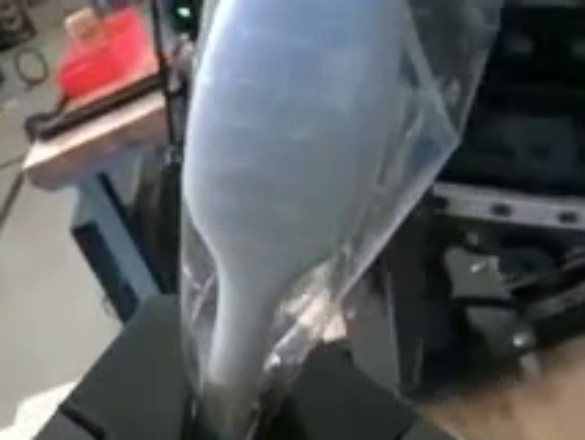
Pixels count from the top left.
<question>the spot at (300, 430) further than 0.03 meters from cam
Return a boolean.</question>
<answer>True</answer>
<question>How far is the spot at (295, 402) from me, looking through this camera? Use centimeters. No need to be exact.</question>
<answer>The z-distance from the camera to the spot at (295, 402) is 8 centimeters.</answer>
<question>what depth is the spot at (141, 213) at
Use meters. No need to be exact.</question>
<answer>Measured from the camera, the spot at (141, 213) is 1.98 meters away.</answer>
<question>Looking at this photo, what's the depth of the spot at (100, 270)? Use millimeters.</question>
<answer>Looking through the camera, the spot at (100, 270) is about 2307 millimeters away.</answer>
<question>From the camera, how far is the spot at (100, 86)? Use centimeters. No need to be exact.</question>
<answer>Seen from the camera, the spot at (100, 86) lies at a depth of 195 centimeters.</answer>
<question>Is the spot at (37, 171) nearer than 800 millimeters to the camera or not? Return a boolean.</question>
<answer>False</answer>
